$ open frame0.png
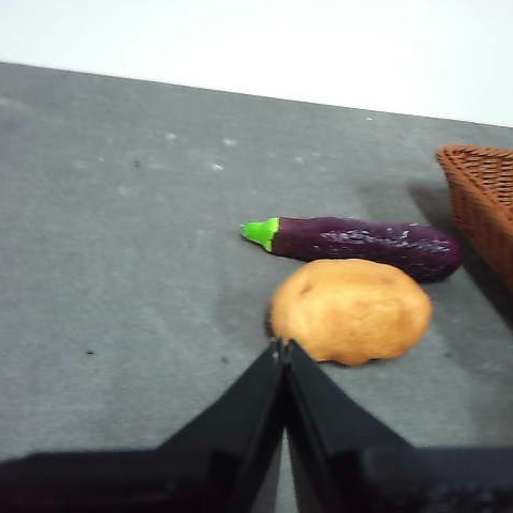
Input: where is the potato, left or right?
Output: Right.
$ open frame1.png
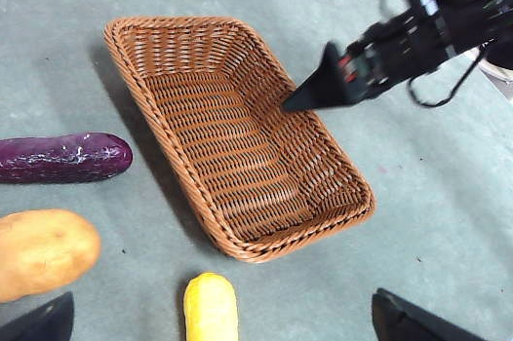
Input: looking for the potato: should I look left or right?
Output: Left.
